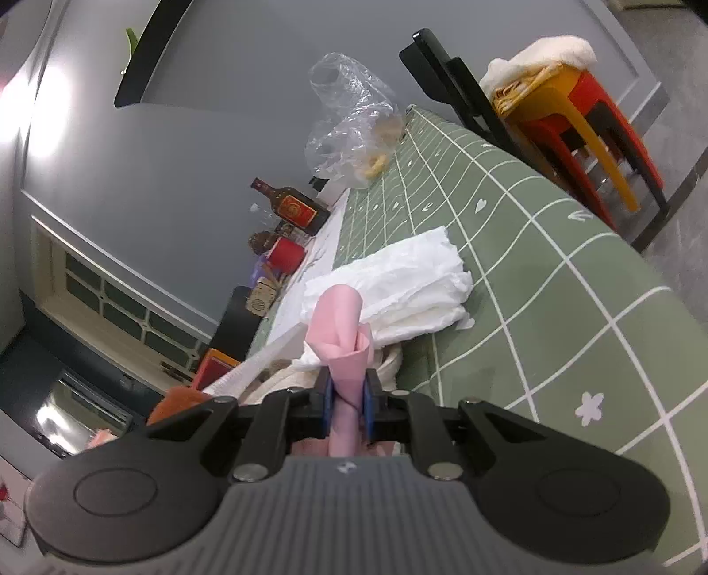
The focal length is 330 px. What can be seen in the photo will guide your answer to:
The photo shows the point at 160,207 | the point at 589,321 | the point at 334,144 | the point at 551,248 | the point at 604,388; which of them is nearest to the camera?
the point at 604,388

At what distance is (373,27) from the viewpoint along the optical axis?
2.432 feet

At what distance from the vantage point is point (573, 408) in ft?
0.331

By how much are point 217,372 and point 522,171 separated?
32.5cm

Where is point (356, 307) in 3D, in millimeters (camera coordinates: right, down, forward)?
(4, 4, 144)

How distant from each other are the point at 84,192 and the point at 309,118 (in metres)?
1.085

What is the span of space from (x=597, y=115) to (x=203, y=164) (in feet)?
4.013

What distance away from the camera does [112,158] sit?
99.8 centimetres

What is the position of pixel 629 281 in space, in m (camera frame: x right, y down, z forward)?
(0.117, -0.007, 0.101)

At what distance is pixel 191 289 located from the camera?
1364mm

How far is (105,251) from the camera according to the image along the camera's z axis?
126.9cm

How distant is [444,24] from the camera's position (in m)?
0.712

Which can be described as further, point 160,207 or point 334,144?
point 160,207

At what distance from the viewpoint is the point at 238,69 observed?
2.729ft

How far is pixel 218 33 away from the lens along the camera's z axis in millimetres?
749

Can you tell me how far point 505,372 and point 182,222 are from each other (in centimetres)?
129.7

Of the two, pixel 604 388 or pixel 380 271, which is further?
pixel 380 271

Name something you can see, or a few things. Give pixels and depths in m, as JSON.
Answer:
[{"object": "rolled pink cloth", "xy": [343, 336], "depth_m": 0.134}, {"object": "white cloths", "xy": [398, 283], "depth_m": 0.212}]
